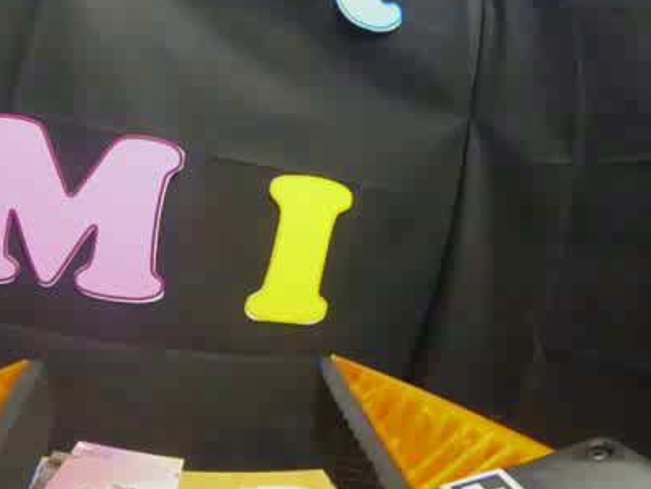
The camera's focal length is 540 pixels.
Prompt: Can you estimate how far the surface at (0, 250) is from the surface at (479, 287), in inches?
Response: 34.7 inches

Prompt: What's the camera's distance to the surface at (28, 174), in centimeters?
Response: 74.6 centimeters

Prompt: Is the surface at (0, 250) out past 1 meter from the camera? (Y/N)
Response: N

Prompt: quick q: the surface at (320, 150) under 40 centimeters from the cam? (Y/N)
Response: N

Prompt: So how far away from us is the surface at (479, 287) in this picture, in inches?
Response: 41.9 inches

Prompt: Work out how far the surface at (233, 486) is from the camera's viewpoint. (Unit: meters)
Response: 0.750 meters

